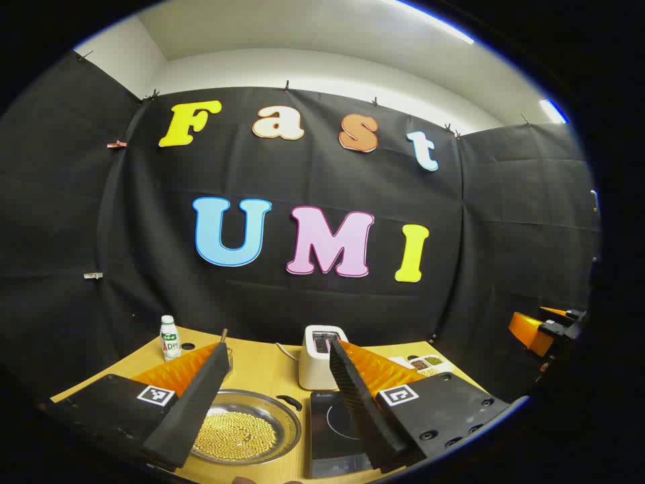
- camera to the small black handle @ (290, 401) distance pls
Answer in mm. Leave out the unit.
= 411
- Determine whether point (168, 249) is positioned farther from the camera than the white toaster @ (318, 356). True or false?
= True
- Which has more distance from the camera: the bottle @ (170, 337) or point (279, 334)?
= point (279, 334)
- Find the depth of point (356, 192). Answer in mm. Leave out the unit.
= 953
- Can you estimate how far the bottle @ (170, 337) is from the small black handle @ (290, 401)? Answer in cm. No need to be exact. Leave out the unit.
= 40
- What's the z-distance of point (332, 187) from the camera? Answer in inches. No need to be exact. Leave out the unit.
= 37
